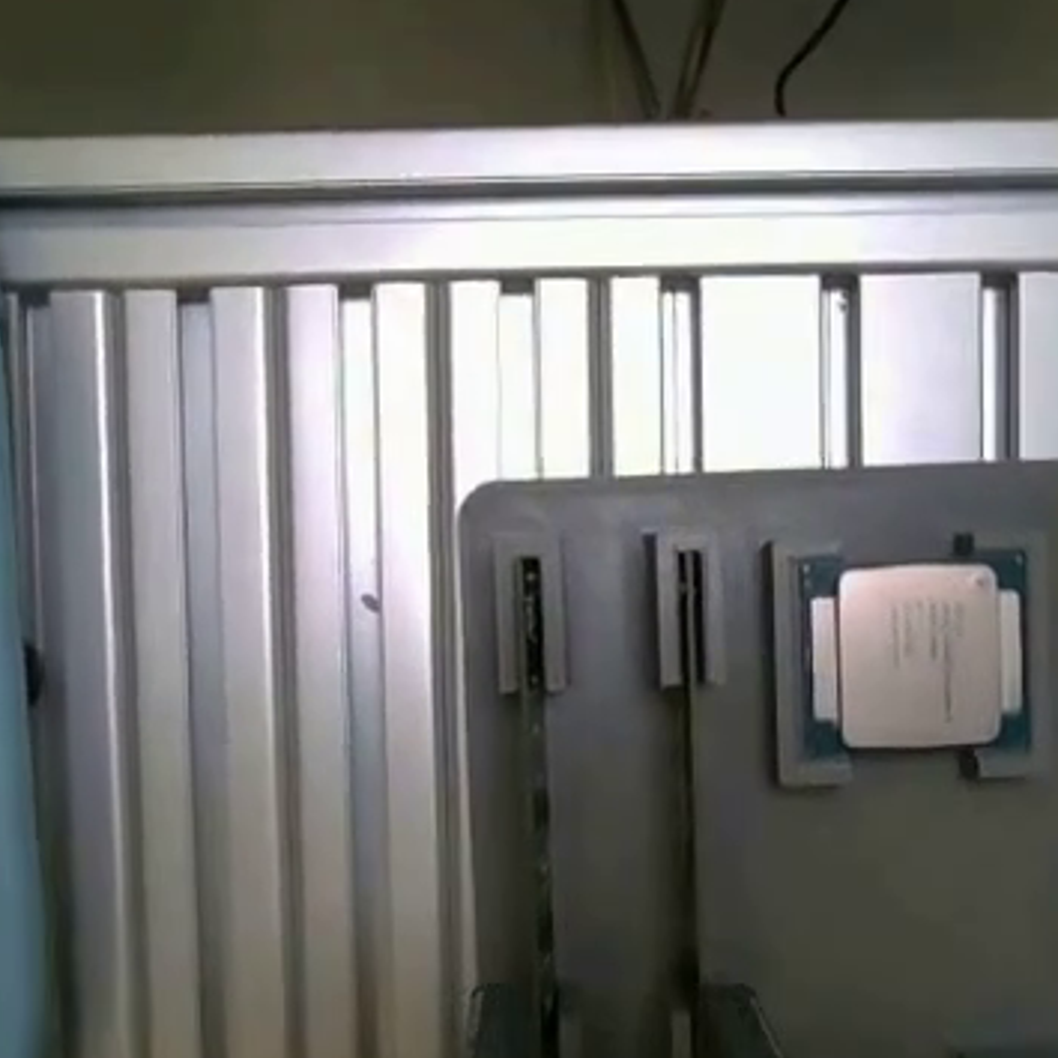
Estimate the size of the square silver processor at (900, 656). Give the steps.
Real span ≈ 4.9 cm
Edge pixels: (814, 656), (1020, 656)
Span in the image = 1020 - 814 = 206 px
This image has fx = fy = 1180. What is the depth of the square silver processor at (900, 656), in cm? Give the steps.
Depth = focal length × real span / span in the image = 1180 × 4.9 / 206 = 28.1 cm
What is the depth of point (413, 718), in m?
0.300
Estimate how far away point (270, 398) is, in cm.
29.8
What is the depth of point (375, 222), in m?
0.294
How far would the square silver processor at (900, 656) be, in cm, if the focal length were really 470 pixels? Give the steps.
Depth = focal length × real span / span in the image = 470 × 4.9 / 206 = 11.2 cm
